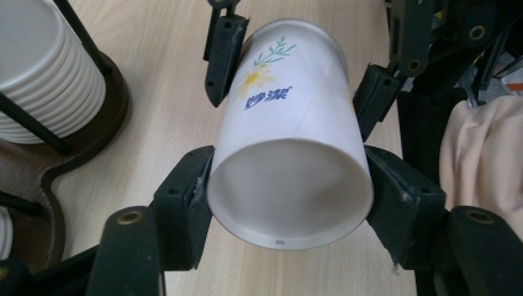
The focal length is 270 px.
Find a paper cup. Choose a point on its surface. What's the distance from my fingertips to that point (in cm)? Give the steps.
Where the fingertips would meet: at (284, 165), depth ≈ 11.4 cm
Paper cup: at (289, 188), depth ≈ 7.4 cm
Forward = object depth − fingertip depth = 7.4 − 11.4 = -4.0 cm
Right of the fingertips ≈ -0.2 cm
Down from the fingertips ≈ 0.4 cm
Total distance = √(forward² + right² + down²) = √((-4.0)² + (-0.2)² + 0.4²) = 4.0 cm
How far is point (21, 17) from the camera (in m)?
0.119
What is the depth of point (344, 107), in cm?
8.1
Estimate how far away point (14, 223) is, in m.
0.147
